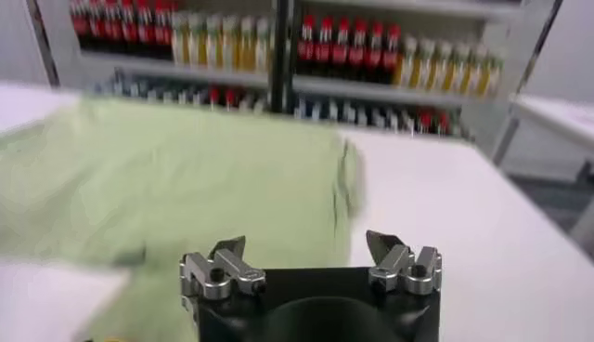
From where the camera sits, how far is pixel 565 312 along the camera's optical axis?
0.247m

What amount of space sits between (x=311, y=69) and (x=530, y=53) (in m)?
0.838

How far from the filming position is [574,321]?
0.243 meters

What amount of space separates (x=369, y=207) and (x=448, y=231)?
8.2 cm

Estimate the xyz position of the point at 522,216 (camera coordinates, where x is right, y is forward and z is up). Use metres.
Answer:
(0.252, 0.347, -0.047)

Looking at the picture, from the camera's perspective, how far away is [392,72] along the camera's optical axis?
128.4 cm

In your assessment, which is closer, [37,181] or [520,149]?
[37,181]

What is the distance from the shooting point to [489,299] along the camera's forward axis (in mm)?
249

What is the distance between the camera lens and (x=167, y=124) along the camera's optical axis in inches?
16.81

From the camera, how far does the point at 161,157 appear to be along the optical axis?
36.3cm

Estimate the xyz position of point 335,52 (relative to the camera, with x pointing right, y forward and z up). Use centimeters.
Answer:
(14.2, 124.6, 49.5)

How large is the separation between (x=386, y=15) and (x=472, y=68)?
41.3 centimetres

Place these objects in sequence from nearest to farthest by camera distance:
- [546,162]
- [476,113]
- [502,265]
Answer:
[502,265] → [476,113] → [546,162]

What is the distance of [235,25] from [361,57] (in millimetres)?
524

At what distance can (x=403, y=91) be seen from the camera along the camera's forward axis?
1288 millimetres

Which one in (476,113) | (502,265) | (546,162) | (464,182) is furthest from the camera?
(546,162)

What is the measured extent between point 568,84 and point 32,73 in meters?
3.544

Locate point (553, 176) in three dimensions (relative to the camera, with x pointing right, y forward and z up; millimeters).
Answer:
(1763, 2124, -9)

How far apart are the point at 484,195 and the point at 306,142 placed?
23.3cm

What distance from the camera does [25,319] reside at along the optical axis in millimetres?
198

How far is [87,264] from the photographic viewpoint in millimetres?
237

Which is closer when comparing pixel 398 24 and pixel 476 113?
pixel 398 24

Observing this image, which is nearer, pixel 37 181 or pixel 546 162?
pixel 37 181
